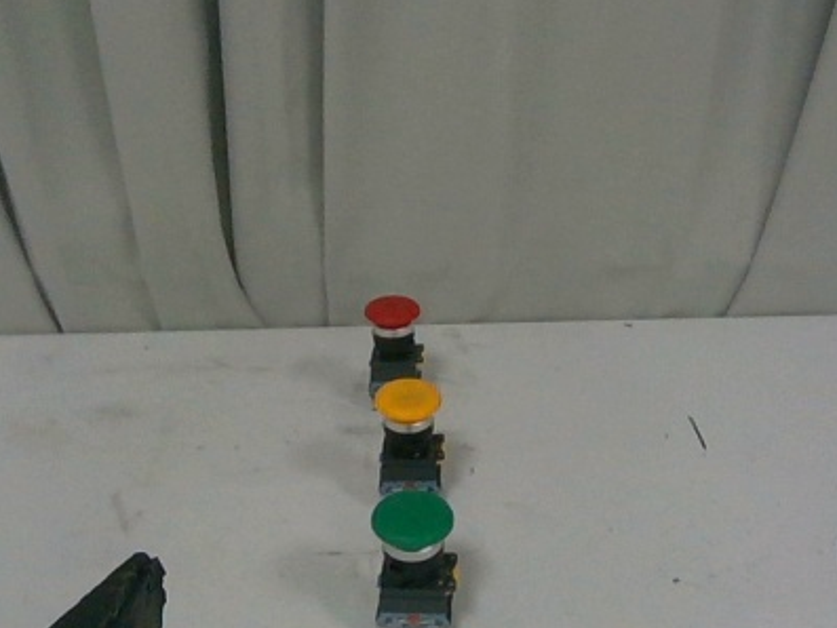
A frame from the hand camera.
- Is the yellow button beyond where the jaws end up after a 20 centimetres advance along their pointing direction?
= yes
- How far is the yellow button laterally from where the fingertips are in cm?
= left: 0.8
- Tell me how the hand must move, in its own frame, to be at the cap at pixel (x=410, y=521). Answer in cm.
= left: 0.6, then down: 18.5, then forward: 22.4
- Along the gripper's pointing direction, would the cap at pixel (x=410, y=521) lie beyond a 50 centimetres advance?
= no
